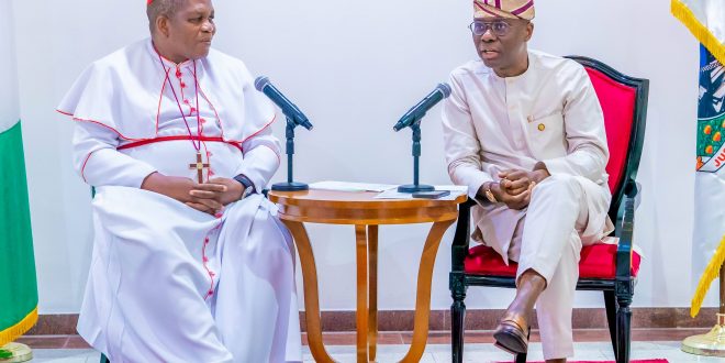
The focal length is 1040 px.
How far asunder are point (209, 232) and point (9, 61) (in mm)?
1324

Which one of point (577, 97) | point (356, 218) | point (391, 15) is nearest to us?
point (356, 218)

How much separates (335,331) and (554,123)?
1.70 m

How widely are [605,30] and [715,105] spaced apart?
70cm

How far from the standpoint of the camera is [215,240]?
4105mm

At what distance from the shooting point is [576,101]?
446cm

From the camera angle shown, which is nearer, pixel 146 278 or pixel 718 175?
pixel 146 278

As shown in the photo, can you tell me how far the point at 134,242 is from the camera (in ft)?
12.5

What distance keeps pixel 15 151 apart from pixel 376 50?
1.82 m

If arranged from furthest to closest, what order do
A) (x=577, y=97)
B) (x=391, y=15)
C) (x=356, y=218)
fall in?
(x=391, y=15), (x=577, y=97), (x=356, y=218)

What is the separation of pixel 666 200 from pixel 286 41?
2146 mm

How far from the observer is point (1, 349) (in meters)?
4.90

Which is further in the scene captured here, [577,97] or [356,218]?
[577,97]

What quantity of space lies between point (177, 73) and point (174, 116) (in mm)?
192

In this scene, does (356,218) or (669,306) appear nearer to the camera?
(356,218)

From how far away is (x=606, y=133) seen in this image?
4684 mm

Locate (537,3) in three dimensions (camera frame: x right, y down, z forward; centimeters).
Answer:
(89, -90, 528)

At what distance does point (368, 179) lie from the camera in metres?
5.34

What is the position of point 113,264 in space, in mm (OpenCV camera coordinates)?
(-930, 310, 3887)

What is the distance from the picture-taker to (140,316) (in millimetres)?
3861

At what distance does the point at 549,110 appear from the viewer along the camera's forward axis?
4480 mm

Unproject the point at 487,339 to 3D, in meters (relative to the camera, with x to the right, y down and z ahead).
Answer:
(0.64, 0.81, 5.31)

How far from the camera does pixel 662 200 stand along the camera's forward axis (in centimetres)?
545
